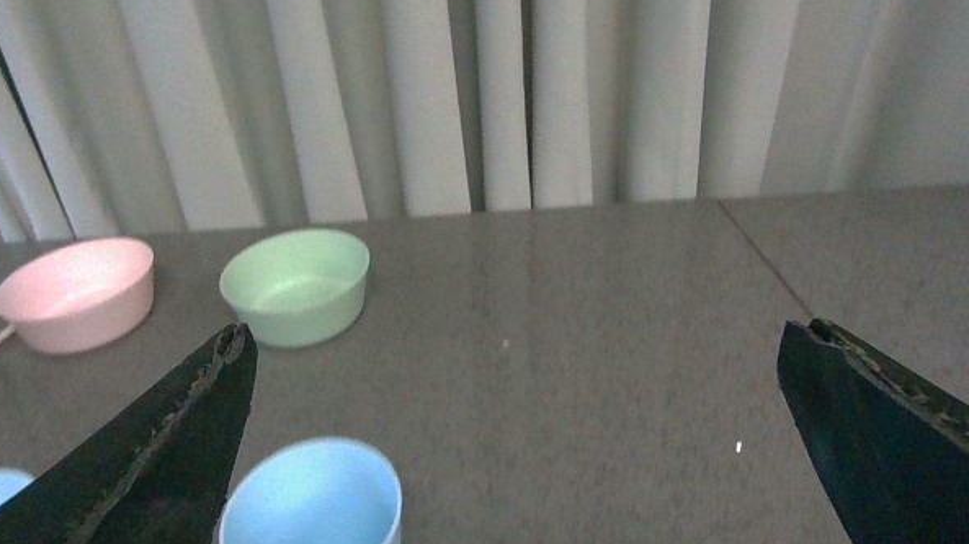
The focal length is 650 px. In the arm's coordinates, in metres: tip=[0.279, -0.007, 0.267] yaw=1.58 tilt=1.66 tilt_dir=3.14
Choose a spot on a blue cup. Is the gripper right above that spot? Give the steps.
Blue cup: at (317, 508)
Spot straight below the gripper: below the picture
Gap right in the picture ~ -0.088 m
Gap up in the picture ~ 0.137 m
Picture right, in the arm's axes = (cos(yaw), sin(yaw)) = (cos(1.58), sin(1.58)) = (-0.009, 1.000)
Picture up, in the arm's axes = (-sin(yaw), cos(yaw)) = (-1.000, -0.009)
Move = gap right * picture right + gap up * picture up = -0.088 * (-0.009, 1.000) + 0.137 * (-1.000, -0.009) = (-0.136, -0.089) m
Target = tip + move = (0.279, -0.007) + (-0.136, -0.089) = (0.143, -0.096) m
Length of the move = sqrt((-0.136)**2 + (-0.089)**2) = 0.163 m
Lined up (within 0.02 m)? 0.163 >= 0.02, so no
